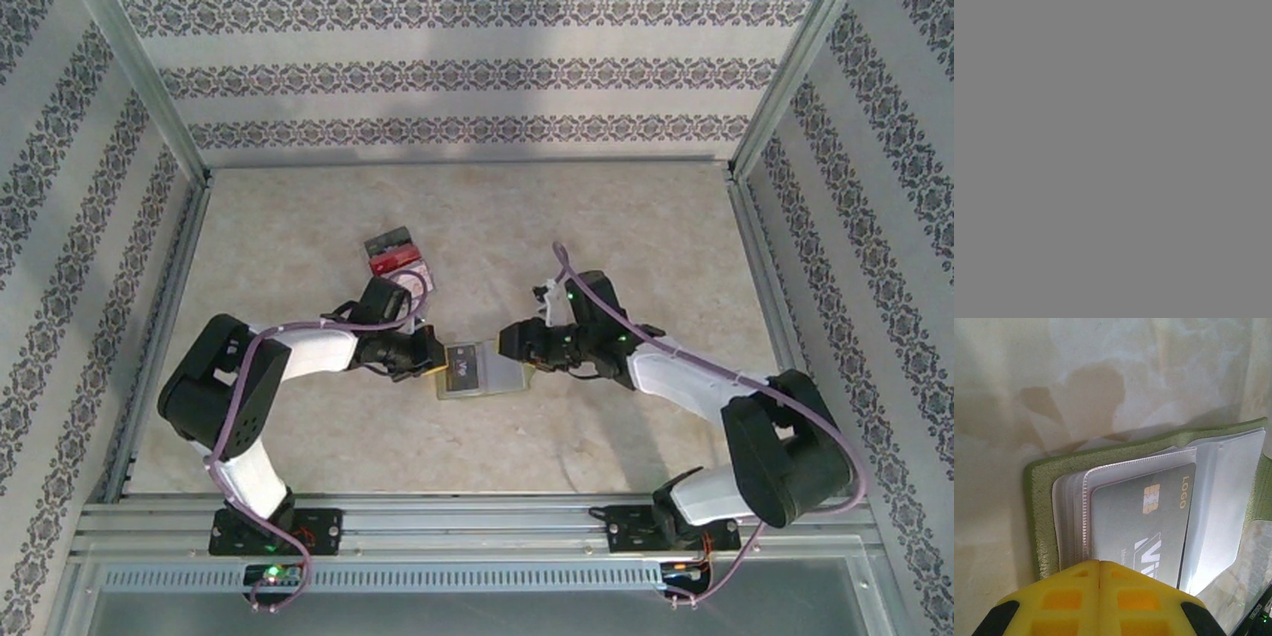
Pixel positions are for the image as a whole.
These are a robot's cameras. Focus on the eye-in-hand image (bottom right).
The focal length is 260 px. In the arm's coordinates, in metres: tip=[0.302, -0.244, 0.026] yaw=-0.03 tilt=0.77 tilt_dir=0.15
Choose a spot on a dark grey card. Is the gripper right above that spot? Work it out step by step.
Dark grey card: pixel (1145, 524)
Spot straight below the gripper: (1078, 559)
Offset right in the picture ≈ 0.022 m
Offset up in the picture ≈ 0.013 m
Picture right, in the arm's axes = (cos(yaw), sin(yaw)) = (cos(-0.03), sin(-0.03)) = (1.000, -0.030)
Picture up, in the arm's axes = (-sin(yaw), cos(yaw)) = (0.030, 1.000)
Move = offset right · picture right + offset up · picture up = 0.022 · (1.000, -0.030) + 0.013 · (0.030, 1.000) = (0.022, 0.012) m
Goal = tip + move = (0.302, -0.244) + (0.022, 0.012) = (0.324, -0.232) m
Distance to move = √(0.022² + 0.012²) = 0.025 m
Lined up (within 0.02 m)? 0.025 ≥ 0.02, so no
